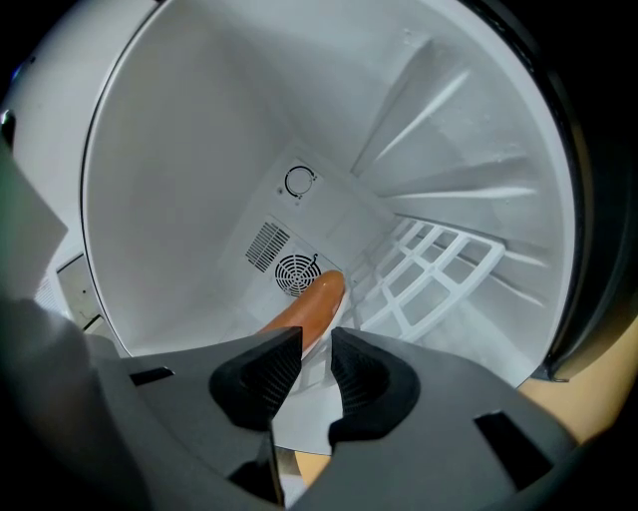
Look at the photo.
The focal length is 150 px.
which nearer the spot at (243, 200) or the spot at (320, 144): the spot at (320, 144)
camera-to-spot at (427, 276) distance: 8.3 centimeters
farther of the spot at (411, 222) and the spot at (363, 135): the spot at (411, 222)
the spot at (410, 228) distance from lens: 13.8 centimeters
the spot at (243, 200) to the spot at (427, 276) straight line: 22.6 centimeters
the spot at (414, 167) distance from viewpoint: 6.9 centimeters
